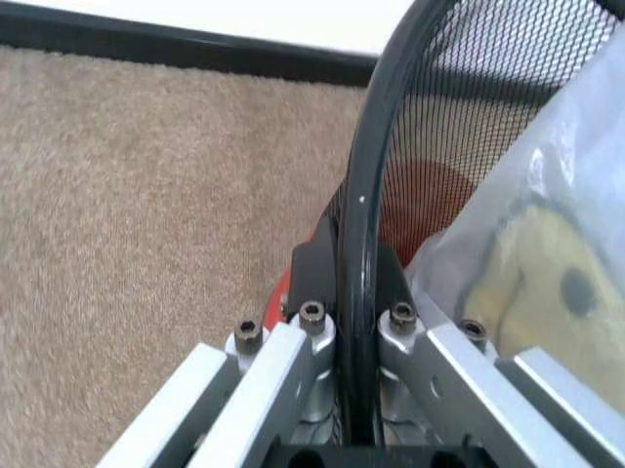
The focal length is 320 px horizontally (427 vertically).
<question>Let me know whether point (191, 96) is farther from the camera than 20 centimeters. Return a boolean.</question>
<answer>True</answer>
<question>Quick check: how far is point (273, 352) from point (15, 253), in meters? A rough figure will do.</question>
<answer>Around 0.39 meters.</answer>
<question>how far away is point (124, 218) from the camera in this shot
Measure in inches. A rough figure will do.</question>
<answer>Around 14 inches.</answer>
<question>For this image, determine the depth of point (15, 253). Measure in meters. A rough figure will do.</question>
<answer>Around 0.33 meters.</answer>
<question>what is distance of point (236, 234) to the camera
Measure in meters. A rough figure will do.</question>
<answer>Around 0.40 meters.</answer>
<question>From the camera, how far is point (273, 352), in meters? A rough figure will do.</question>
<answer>Around 0.08 meters.</answer>
